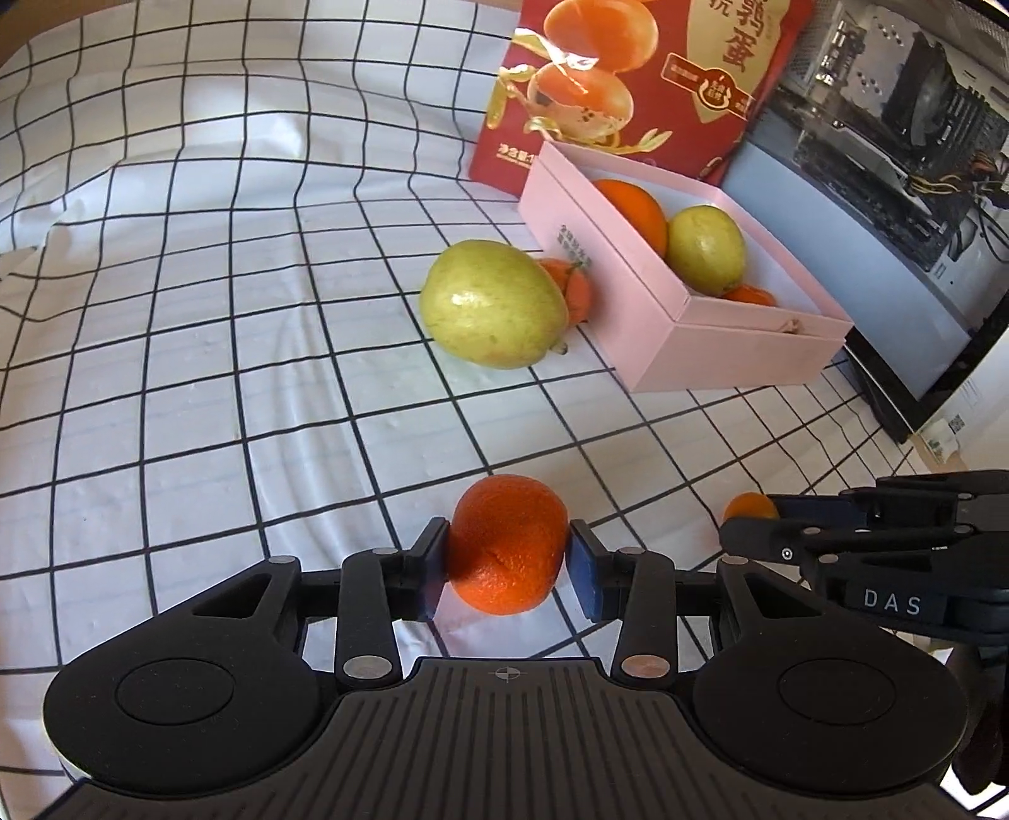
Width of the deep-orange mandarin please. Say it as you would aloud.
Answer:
thirty-three millimetres
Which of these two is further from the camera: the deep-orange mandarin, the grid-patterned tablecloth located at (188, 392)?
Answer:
the grid-patterned tablecloth
